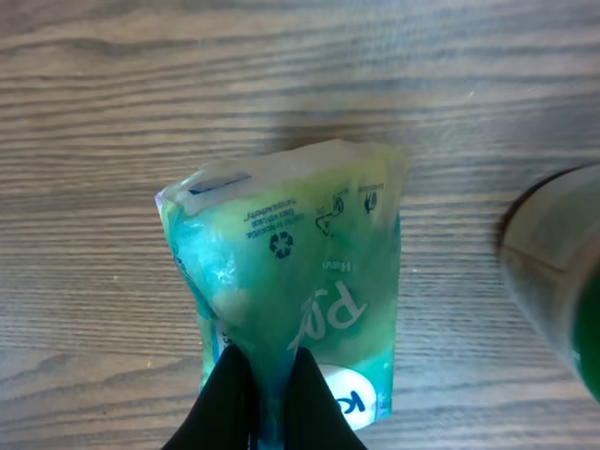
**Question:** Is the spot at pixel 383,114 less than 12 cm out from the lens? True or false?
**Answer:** False.

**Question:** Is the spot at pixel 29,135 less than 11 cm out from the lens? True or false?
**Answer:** False.

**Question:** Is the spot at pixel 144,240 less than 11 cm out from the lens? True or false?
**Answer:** False.

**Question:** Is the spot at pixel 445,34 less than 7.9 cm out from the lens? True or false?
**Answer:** False.

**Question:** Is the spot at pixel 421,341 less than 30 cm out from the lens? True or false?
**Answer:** True.

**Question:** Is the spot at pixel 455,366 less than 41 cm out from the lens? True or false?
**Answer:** True.

